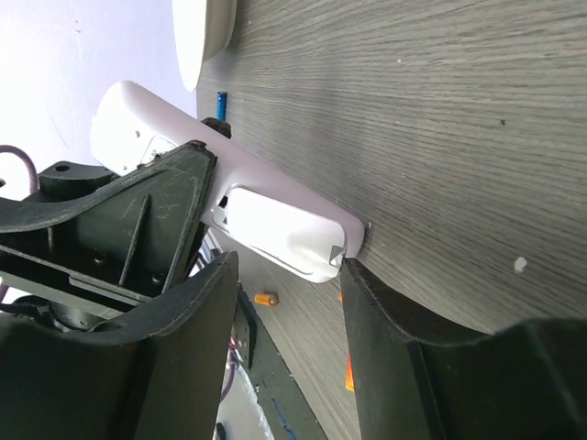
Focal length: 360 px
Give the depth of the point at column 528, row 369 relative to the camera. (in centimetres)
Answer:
3.6 centimetres.
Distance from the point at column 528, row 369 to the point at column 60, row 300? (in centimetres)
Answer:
20.4 centimetres.
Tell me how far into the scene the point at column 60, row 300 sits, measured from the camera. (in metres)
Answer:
0.180 metres.
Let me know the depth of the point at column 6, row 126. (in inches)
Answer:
22.4 inches.
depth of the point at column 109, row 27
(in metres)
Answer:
0.566 metres.
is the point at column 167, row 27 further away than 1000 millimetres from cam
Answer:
No.
